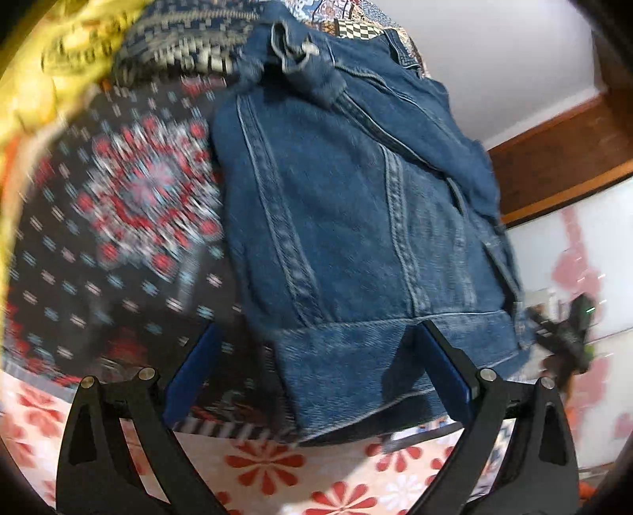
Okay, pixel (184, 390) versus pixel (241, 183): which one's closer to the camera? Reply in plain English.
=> Measured from the camera, the closer of pixel (184, 390) and pixel (241, 183) is pixel (184, 390).
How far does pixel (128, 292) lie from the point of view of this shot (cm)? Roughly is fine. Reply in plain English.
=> Pixel (128, 292) lies at roughly 9 centimeters from the camera.
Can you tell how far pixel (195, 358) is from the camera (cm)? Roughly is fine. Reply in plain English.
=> The scene depth at pixel (195, 358) is 8 centimeters.
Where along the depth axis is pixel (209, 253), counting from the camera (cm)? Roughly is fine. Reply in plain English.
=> Seen from the camera, pixel (209, 253) lies at a depth of 11 centimeters.
